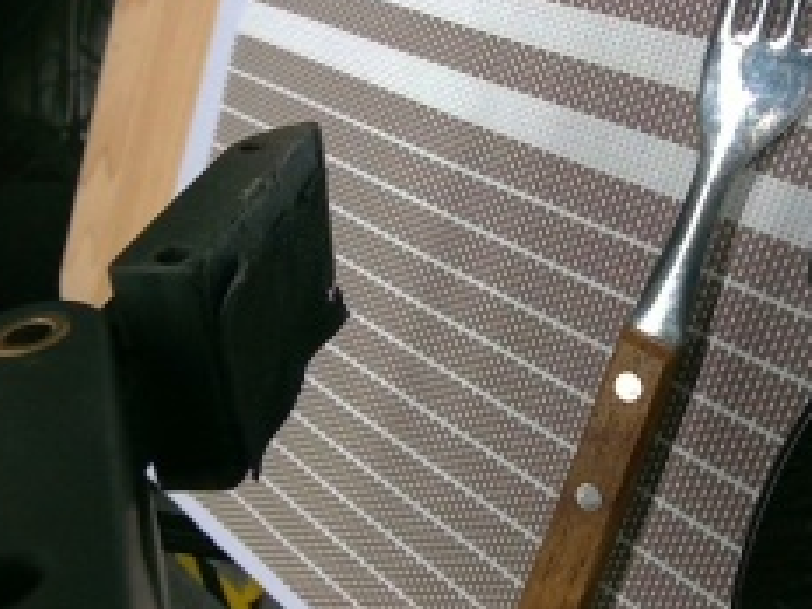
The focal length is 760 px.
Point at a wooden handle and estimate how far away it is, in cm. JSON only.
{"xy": [596, 491], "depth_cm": 16.5}
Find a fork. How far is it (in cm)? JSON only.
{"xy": [764, 64], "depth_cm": 15.5}
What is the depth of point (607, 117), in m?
0.176
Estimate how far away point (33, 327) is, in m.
0.074
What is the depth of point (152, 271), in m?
0.072
